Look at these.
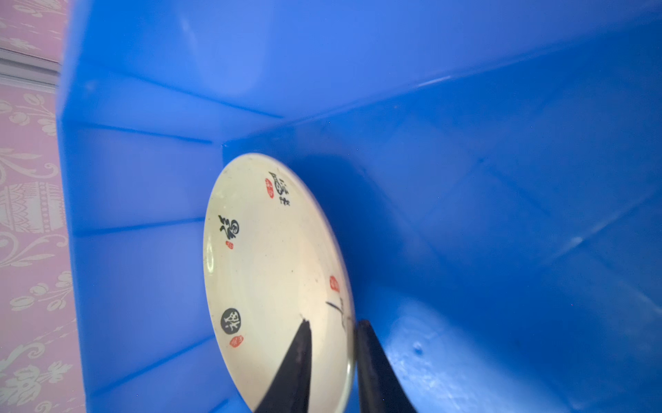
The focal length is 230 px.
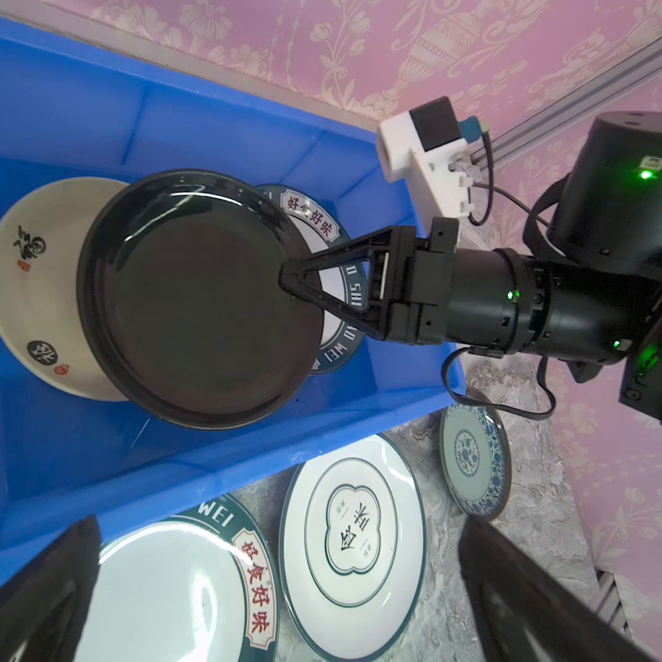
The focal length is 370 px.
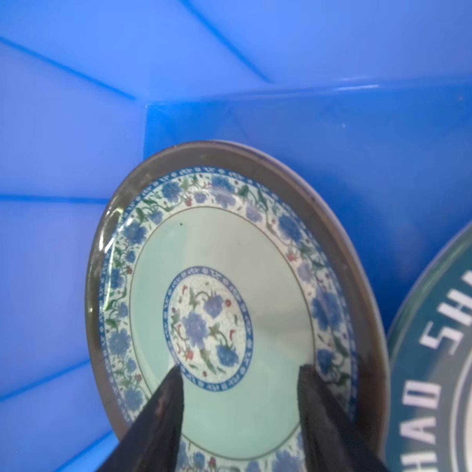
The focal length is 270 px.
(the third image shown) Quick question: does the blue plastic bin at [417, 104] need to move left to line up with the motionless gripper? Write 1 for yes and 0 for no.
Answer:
1
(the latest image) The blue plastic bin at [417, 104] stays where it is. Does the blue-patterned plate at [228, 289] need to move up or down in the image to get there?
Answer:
up
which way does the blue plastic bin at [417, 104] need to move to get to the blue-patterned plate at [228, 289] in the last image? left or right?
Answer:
left
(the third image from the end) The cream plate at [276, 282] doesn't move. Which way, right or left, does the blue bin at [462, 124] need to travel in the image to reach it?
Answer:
left
